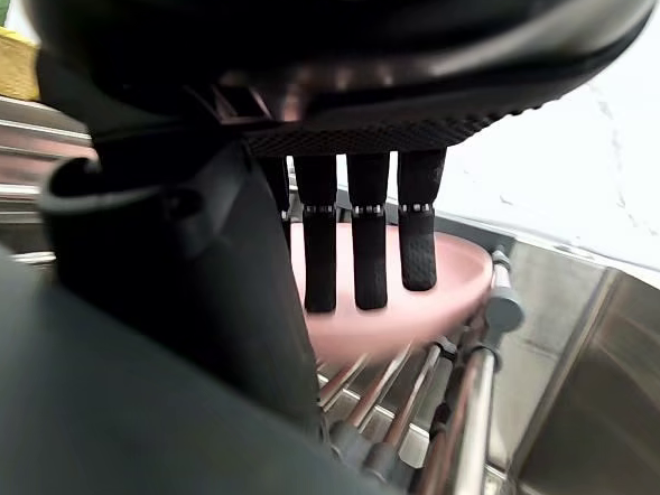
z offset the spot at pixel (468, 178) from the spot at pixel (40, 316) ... 0.378 meters
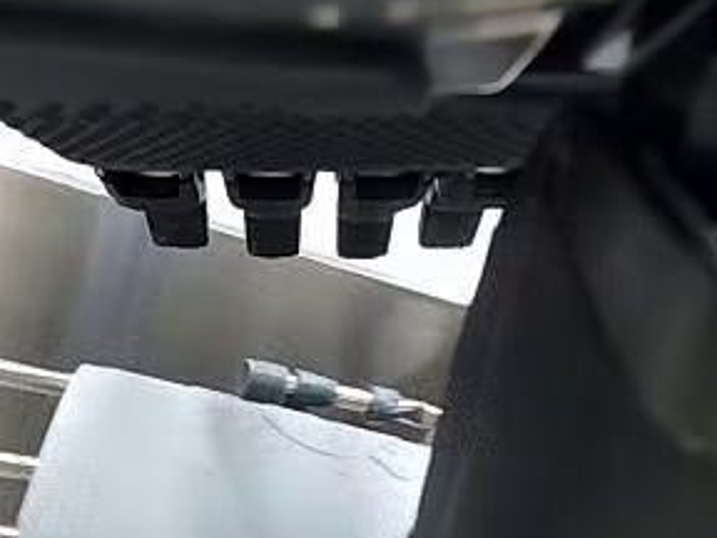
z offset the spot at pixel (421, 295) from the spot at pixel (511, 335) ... 0.408 meters
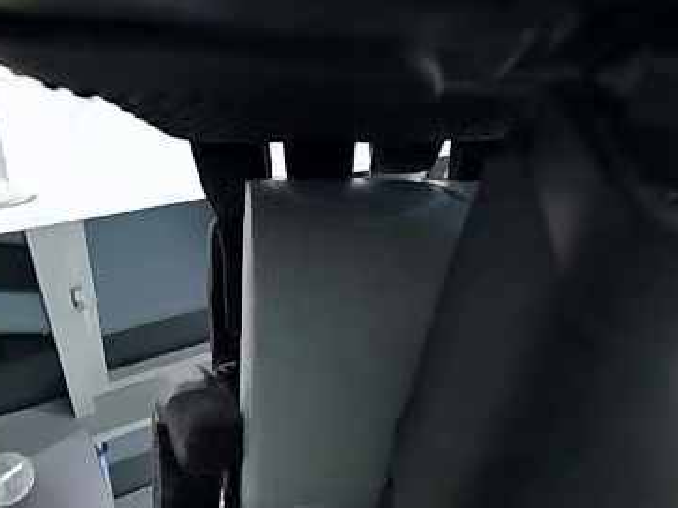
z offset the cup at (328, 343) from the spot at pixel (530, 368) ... 0.034 meters
